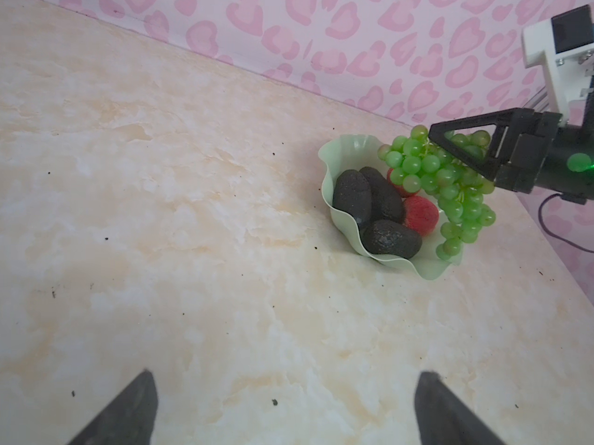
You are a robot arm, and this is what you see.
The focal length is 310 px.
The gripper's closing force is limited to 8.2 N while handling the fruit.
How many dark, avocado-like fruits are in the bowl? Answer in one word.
Three
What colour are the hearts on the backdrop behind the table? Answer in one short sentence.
The hearts are pink.
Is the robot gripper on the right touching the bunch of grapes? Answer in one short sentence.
Yes, the gripper on the right is touching the grapes.
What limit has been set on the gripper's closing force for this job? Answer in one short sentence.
The closing force is limited to 8.2 N.
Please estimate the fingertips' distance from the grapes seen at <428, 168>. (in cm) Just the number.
32.1
